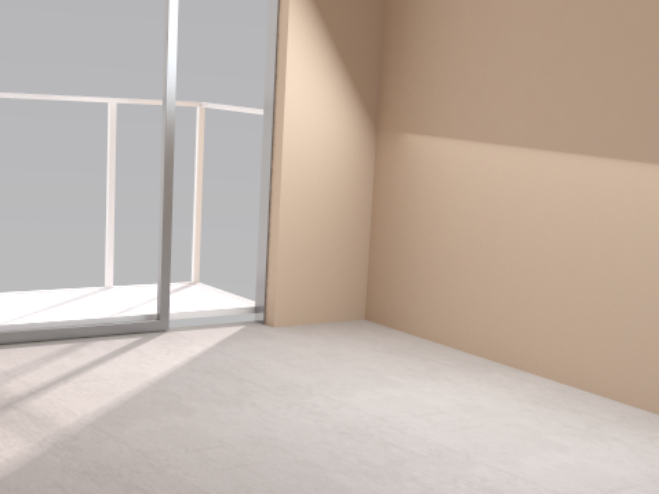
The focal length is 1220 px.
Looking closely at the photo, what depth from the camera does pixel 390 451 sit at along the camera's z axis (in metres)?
4.29

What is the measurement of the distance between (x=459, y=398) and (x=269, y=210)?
66.1 inches

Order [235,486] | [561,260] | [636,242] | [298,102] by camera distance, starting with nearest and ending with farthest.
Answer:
[235,486] → [636,242] → [561,260] → [298,102]

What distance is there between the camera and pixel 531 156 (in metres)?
5.53

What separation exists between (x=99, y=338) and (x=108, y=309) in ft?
1.08

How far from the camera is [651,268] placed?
498 cm

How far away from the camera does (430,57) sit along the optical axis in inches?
240

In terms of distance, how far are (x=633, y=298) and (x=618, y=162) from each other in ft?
1.90

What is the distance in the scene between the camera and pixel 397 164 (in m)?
6.34

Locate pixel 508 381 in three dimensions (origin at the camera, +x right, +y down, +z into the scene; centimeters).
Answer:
(80, 60, 540)

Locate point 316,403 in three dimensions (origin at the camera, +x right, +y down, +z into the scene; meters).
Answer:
(-0.05, 0.63, 4.87)

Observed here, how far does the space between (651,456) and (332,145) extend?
2604mm

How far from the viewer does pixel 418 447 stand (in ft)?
14.3

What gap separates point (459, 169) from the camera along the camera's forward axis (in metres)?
5.94

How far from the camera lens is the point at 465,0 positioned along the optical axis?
587 cm

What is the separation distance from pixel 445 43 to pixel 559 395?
186cm

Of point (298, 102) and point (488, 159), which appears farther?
point (298, 102)

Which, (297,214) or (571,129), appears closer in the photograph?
(571,129)

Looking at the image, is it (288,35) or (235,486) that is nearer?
(235,486)

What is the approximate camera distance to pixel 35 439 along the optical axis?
424cm

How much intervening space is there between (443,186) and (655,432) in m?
1.84

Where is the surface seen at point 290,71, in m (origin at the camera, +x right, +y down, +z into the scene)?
(-0.19, -0.86, 6.12)

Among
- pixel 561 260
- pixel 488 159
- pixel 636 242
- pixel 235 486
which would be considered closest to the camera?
pixel 235 486
